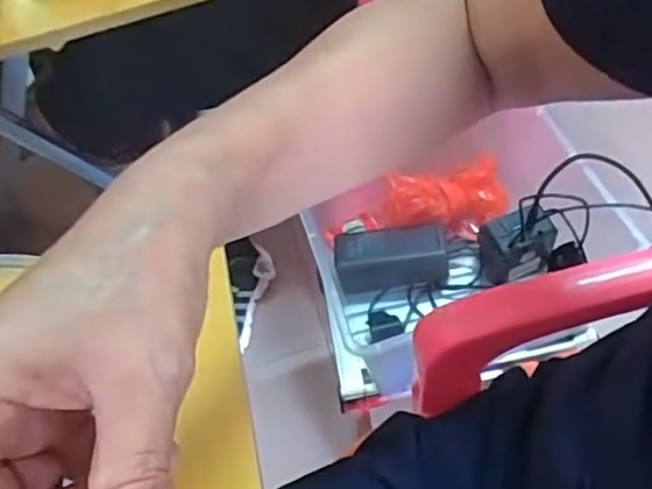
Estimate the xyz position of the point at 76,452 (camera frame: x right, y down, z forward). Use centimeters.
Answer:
(-8.9, 7.5, 24.7)

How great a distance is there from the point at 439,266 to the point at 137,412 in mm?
595

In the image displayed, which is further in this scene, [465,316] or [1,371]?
[465,316]

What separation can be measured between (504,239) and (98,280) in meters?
0.55

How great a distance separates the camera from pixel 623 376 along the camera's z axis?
300 millimetres

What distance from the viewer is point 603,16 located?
281 millimetres

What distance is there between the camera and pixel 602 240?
0.65 meters

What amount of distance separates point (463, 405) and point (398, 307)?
29.8cm

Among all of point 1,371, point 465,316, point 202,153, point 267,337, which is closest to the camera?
point 1,371

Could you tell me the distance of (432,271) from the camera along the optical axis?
766 mm

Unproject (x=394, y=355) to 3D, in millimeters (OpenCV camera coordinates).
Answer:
(63, 101, 593)

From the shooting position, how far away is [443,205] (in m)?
0.76

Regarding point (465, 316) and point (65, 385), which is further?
point (465, 316)

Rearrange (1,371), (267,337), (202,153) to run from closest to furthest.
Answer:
1. (1,371)
2. (202,153)
3. (267,337)

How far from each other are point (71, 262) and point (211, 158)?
0.06 metres

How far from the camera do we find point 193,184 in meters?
0.24

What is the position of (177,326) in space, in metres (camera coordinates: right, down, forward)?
(-0.046, 0.026, 0.211)

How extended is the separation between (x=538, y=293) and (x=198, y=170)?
257 millimetres

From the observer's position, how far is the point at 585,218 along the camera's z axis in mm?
652

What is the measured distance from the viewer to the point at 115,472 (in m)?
0.20

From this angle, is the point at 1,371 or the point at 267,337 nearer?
the point at 1,371

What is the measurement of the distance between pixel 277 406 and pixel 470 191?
1.480 ft

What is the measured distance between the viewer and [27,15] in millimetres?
760
